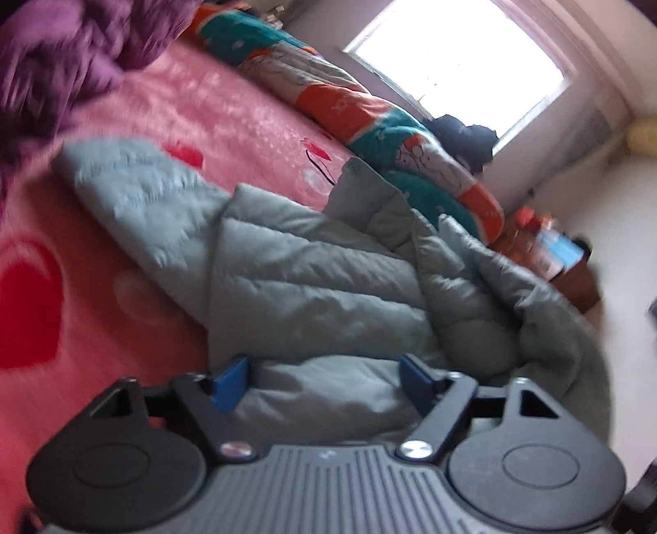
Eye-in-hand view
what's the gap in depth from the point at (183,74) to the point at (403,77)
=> Around 1.609 m, I think.
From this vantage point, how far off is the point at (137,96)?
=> Approximately 0.237 m.
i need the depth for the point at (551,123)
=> Roughly 1.747 m from the viewpoint.
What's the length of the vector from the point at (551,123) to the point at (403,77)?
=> Straight line: 1.311 m.
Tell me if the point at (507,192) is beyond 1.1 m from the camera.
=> yes
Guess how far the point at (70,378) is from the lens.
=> Looks like 0.082 m.
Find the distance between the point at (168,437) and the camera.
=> It's 0.057 m away.
